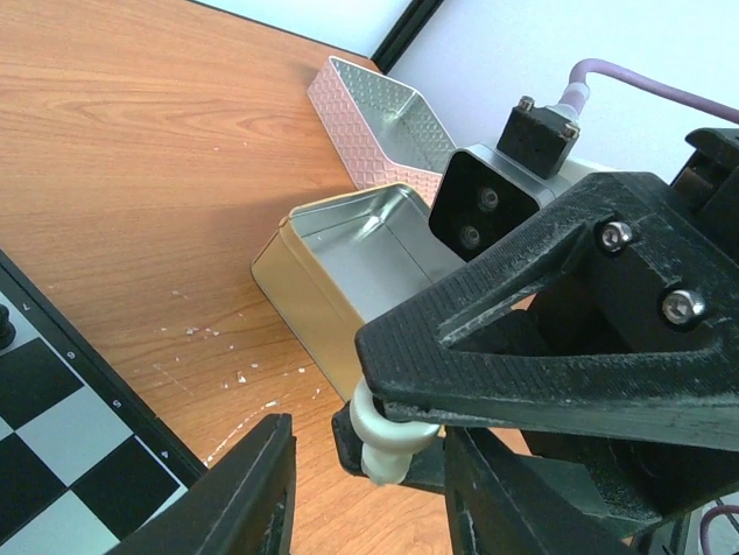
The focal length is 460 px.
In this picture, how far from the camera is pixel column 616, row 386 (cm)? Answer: Approximately 7.7 centimetres.
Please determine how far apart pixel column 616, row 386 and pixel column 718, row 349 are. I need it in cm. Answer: roughly 2.0 centimetres
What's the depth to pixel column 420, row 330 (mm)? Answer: The camera is 88 millimetres from pixel column 420, row 330.
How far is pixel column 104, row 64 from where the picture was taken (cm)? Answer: Close to 36.0 centimetres.
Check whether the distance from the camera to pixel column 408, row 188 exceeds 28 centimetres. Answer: Yes.
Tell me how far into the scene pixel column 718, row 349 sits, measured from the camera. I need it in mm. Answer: About 80 millimetres.
